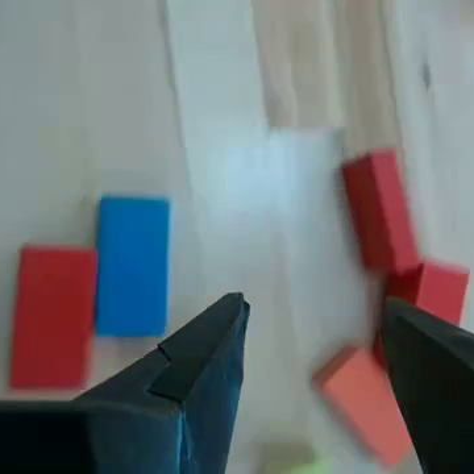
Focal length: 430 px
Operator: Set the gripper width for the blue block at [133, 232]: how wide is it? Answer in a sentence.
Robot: The width across the blue block at [133, 232] works out to 2.9cm.
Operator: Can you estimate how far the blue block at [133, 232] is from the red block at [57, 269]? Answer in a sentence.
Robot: Going straight from the red block at [57, 269] to the blue block at [133, 232] covers 3.4cm.
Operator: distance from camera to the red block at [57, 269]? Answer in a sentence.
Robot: From where the picture was taken, the red block at [57, 269] is about 17.7cm away.
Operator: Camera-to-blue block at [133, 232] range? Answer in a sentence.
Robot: The depth of the blue block at [133, 232] is 18.7cm.
